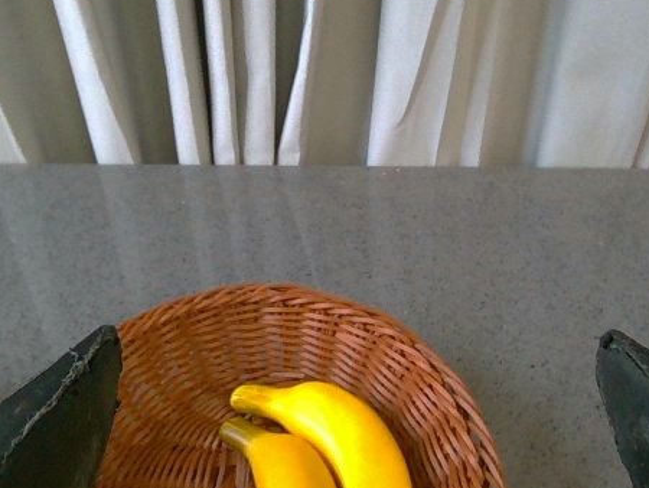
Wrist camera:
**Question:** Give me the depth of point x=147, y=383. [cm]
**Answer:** 34.8 centimeters.

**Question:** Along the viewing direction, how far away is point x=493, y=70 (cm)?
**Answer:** 56.8 centimeters.

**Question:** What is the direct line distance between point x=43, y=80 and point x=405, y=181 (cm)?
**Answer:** 42.0 centimeters.

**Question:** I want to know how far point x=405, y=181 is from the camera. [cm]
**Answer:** 61.5 centimeters.

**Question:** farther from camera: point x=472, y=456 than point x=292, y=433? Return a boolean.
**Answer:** False

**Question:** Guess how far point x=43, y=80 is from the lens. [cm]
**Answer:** 62.8 centimeters.

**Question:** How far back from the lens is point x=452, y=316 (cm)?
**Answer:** 44.6 centimeters.

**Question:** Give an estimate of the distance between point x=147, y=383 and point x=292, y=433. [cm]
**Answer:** 9.5 centimeters.

